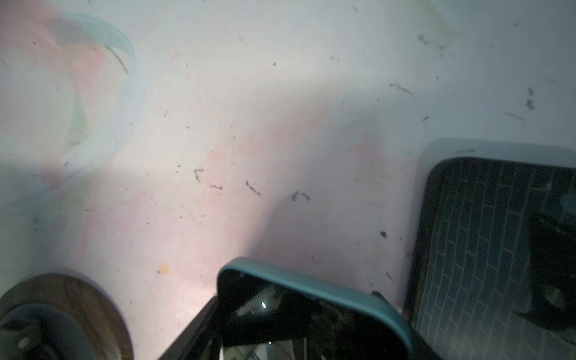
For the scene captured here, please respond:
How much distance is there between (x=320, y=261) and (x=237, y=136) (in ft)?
0.245

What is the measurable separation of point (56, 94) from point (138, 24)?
6.1cm

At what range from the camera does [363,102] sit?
3.88 inches

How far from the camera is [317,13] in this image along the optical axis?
0.098 meters

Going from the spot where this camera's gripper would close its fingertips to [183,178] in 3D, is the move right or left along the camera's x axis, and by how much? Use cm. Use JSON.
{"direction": "left", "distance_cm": 5.9}

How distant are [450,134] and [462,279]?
6.3cm

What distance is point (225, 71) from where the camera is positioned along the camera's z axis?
0.343 feet

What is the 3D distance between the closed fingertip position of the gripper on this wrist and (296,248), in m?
0.024

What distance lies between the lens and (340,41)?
0.098m

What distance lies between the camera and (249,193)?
0.108 meters

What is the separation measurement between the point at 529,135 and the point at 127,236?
21.0 cm

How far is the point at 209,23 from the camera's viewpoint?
0.341 ft

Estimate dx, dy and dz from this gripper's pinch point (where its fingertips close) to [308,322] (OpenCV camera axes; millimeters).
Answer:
(7, -6, -22)

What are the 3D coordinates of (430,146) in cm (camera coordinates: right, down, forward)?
(6.6, -1.9, 9.7)

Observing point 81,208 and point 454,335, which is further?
point 81,208

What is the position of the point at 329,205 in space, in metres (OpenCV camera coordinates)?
(0.019, 0.009, 0.103)

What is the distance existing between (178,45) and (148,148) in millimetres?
53

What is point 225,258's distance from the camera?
0.365ft

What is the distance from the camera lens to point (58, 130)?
4.58 inches

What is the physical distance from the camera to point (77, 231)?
0.120 metres

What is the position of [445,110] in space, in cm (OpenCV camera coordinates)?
(7.1, -3.4, 9.5)

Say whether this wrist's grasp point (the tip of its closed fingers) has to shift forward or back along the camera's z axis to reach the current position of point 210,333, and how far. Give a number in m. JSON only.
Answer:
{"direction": "back", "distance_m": 0.027}

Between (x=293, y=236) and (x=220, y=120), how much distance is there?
69 millimetres

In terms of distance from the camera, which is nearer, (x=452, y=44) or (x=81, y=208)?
(x=452, y=44)
